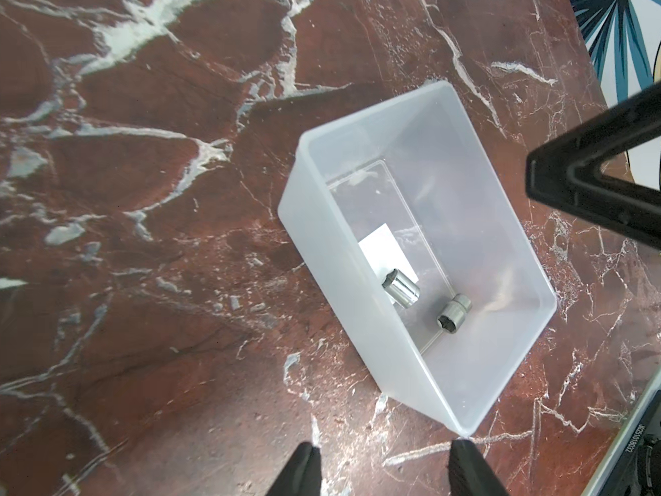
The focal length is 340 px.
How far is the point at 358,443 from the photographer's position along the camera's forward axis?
19.4 cm

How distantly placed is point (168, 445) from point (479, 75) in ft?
1.206

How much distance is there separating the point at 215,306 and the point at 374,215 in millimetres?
114

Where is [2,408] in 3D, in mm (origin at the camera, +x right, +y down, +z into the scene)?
(-123, 58, 147)

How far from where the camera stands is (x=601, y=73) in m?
0.486

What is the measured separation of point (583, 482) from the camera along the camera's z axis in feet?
0.859

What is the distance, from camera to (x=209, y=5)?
0.724 ft

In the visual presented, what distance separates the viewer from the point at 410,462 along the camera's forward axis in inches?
8.04

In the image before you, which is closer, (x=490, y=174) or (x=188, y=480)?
(x=188, y=480)

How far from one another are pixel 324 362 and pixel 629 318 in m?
0.395

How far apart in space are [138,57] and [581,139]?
21.2 centimetres

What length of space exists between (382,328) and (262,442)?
8.6 cm

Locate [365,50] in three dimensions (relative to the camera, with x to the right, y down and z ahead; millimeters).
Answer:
(30, -142, 265)

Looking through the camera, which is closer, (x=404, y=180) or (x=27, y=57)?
(x=27, y=57)

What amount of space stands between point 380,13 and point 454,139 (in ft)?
0.490

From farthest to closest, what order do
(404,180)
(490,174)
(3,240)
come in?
(404,180) > (490,174) > (3,240)

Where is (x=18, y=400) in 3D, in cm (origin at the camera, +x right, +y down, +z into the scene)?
(-11.9, 5.6, 14.9)

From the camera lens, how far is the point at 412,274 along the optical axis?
0.233 metres

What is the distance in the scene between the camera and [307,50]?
24.3cm

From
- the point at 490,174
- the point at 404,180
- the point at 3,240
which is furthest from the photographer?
the point at 404,180

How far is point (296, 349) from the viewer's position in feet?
0.634

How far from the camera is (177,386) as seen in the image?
16.9 centimetres

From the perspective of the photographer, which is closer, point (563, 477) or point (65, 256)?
point (65, 256)
